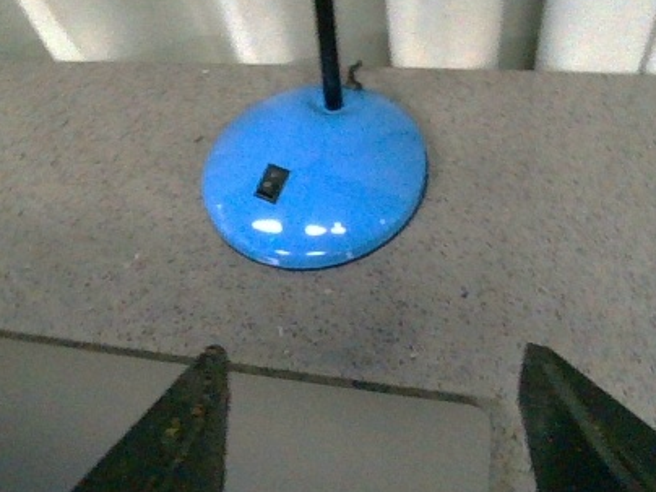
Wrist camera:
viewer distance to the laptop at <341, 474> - 29.5 centimeters
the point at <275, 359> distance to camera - 34.1 centimeters
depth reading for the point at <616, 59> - 41.1 centimeters
